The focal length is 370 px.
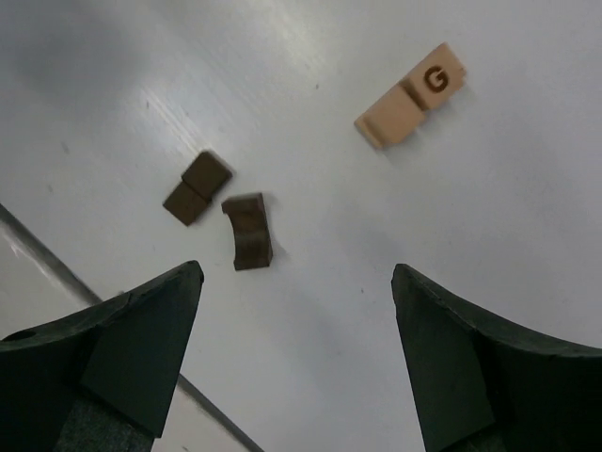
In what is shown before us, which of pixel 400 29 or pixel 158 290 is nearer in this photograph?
pixel 158 290

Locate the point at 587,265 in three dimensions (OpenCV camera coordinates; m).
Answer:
(0.253, 0.037, 0.333)

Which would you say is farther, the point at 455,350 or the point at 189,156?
the point at 189,156

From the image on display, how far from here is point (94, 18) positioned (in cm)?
29.1

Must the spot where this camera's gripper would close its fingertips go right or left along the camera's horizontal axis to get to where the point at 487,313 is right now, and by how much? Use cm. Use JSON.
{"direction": "right", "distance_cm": 5.0}

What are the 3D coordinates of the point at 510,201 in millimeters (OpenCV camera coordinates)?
(175, -19, 320)

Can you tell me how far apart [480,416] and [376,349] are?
29.8 cm

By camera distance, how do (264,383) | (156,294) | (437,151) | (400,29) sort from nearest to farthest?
(156,294) → (400,29) → (437,151) → (264,383)

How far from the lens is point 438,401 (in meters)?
0.10

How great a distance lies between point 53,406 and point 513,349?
0.271 ft

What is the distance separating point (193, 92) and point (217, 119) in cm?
2.9

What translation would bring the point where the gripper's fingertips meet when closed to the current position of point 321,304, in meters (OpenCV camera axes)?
(0.017, 0.057, 0.198)

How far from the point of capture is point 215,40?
294 mm

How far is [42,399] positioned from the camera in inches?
2.51

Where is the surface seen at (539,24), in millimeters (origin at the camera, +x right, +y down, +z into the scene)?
(180, -156, 286)

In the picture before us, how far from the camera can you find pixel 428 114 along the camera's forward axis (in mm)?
304

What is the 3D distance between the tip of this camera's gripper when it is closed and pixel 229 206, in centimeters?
16.4

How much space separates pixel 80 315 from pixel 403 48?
29.1cm

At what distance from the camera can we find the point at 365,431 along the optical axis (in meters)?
0.38

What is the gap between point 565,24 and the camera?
0.937ft

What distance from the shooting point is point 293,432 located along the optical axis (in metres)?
0.38

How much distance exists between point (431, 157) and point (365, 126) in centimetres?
6.5

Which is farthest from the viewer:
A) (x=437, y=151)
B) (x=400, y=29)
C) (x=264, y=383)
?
(x=264, y=383)

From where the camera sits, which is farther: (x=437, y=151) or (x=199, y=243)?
(x=199, y=243)

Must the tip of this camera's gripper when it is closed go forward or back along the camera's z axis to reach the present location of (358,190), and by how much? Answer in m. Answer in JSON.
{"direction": "forward", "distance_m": 0.171}

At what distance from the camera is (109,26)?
0.29 meters

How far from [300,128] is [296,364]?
22.4 cm
